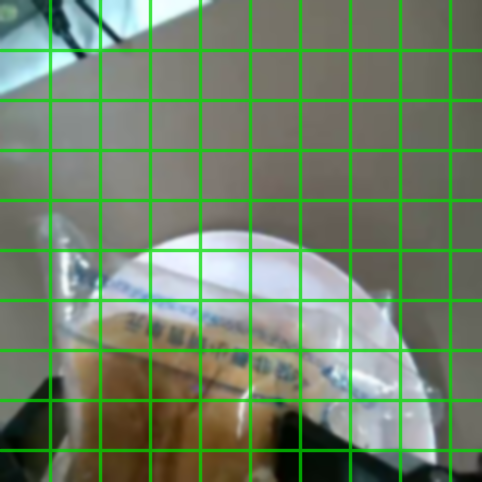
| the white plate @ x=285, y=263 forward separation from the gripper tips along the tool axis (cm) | 4.3 |
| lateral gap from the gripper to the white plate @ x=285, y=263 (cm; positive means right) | 4.8 |
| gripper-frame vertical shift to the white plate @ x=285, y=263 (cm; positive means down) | -4.0 |
